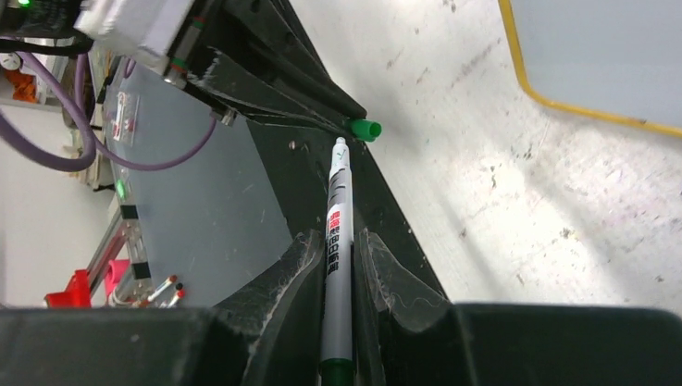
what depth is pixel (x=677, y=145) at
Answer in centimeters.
Depth: 20.8 centimeters.
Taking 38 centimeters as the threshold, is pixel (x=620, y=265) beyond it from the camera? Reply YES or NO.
NO.
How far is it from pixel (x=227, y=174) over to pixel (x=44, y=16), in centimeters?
Just about 33.2 centimeters.
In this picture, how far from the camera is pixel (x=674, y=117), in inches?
Pixel (x=674, y=117) sits about 8.2 inches away.
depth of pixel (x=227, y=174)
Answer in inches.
Pixel (x=227, y=174) sits about 20.9 inches away.
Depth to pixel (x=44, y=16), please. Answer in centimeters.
Somewhere near 20.6 centimeters.
